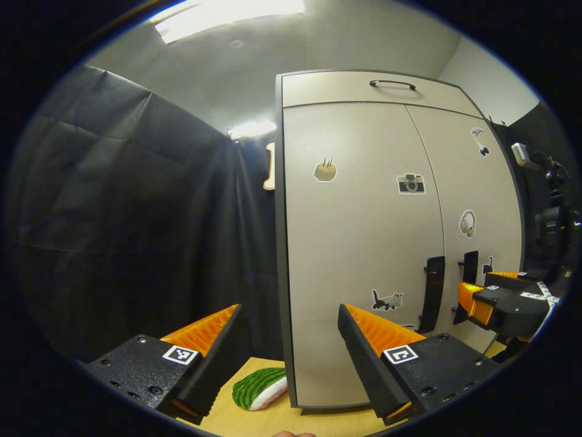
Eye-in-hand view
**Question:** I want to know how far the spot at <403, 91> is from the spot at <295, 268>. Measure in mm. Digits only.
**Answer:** 473

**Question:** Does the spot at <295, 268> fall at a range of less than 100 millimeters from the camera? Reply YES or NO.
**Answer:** NO

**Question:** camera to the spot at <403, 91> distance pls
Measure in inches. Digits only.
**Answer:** 11.3

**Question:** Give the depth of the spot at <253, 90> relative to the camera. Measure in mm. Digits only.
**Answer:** 1239

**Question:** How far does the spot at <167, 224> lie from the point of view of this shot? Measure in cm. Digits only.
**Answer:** 56.7

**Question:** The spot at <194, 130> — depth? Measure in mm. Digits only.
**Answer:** 707

